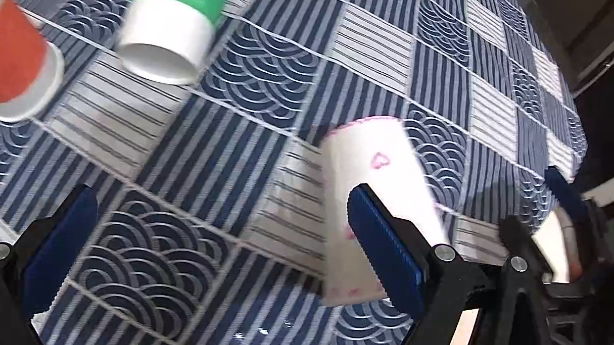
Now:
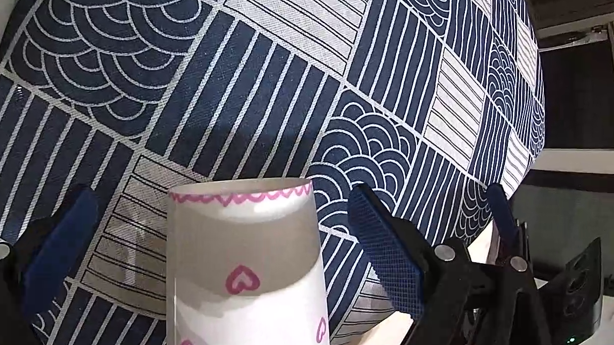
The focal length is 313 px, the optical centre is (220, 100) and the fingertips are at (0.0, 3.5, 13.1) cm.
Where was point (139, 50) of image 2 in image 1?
[284, 81]
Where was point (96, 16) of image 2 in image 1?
[254, 61]
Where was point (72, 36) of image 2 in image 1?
[240, 72]
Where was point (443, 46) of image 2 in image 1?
[470, 73]
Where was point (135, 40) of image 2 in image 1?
[280, 75]
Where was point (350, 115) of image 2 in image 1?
[417, 118]
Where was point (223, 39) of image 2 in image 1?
[331, 75]
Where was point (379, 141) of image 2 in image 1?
[440, 135]
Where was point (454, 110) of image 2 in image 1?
[490, 116]
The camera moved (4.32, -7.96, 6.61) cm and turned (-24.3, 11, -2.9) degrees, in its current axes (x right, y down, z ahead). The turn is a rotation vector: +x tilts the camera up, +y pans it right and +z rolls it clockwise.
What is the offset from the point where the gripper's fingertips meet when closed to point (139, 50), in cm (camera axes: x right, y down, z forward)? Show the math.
Same point in image 1: (284, 81)
Lens distortion: small
With the camera's turn undone = (284, 81) rotated by (24.3, -11, 2.9) degrees = (231, -61)
Shift in y = -61 - 50 = -111 px
Pixels from centre = -61 - 100 = -161 px
Depth = (focal length * move down - pixels from centre * move ahead) / shift = (313 * (-7.96) - (-161) * 6.61) / (-111) = (-2491.48 - (-1064.21)) / (-111) = -1427.27 / (-111) = 12.9 cm
Right of the camera: about -3.5 cm
Down from the camera: about -2.1 cm
From the fingertips = (right, down, depth) - fingertips = (-3.5, -2.1, 12.9) - (0.0, 3.5, 13.1) = (-3.5, -5.6, -0.2) cm
Between the fingers? no
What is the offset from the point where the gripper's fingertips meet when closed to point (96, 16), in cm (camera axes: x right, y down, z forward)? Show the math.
Same point in image 1: (254, 61)
Lens distortion: large, but it has little effect on this depth
With the camera's turn undone = (254, 61) rotated by (24.3, -11, 2.9) degrees = (199, -90)
Shift in y = -90 - 16 = -106 px
Pixels from centre = -90 - 100 = -190 px
Depth = (focal length * move down - pixels from centre * move ahead) / shift = (313 * (-7.96) - (-190) * 6.61) / (-106) = (-2491.48 - (-1255.9)) / (-106) = -1235.58 / (-106) = 11.7 cm
Right of the camera: about -5.0 cm
Down from the camera: about -3.4 cm
From the fingertips = (right, down, depth) - fingertips = (-5.0, -3.4, 11.7) - (0.0, 3.5, 13.1) = (-5.0, -6.9, -1.4) cm
Between the fingers? no
